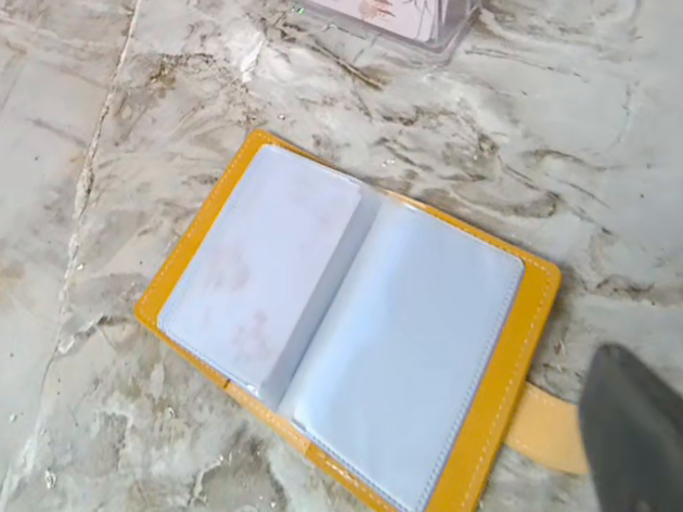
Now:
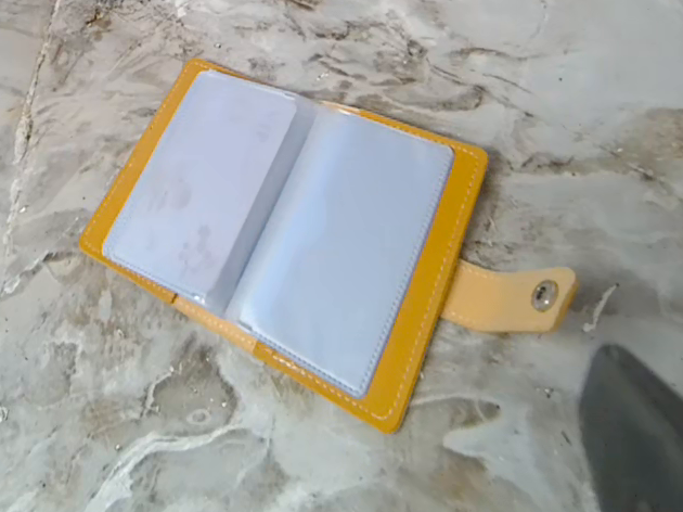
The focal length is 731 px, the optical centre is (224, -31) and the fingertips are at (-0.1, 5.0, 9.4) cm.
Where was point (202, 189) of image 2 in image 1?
[260, 270]
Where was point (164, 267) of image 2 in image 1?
[218, 349]
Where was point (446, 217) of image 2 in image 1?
[513, 335]
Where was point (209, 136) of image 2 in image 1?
[270, 214]
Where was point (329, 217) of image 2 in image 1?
[390, 319]
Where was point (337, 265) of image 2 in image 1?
[397, 371]
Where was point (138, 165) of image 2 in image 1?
[196, 236]
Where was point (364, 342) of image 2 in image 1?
[422, 460]
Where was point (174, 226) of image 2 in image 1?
[230, 306]
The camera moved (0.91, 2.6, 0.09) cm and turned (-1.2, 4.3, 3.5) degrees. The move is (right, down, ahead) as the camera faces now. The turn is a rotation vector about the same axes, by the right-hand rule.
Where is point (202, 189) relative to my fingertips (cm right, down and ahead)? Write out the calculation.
In image 1: (260, 270)
Lens distortion: small, but non-square pixels can throw off triangulation
Depth by eye ≈ 32.4 cm
Right of the camera ≈ -1.0 cm
Down from the camera ≈ 9.1 cm
From the fingertips = (right, down, depth) − fingertips = (-1.0, 9.1, 32.4) − (-0.1, 5.0, 9.4) = (-0.9, 4.1, 23.0) cm
Between the fingers? no
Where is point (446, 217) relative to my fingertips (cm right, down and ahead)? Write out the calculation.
In image 1: (513, 335)
Lens distortion: small, but non-square pixels can throw off triangulation
Depth by eye ≈ 28.1 cm
Right of the camera ≈ 8.5 cm
Down from the camera ≈ 8.9 cm
From the fingertips = (right, down, depth) − fingertips = (8.5, 8.9, 28.1) − (-0.1, 5.0, 9.4) = (8.6, 3.9, 18.7) cm
Between the fingers? no
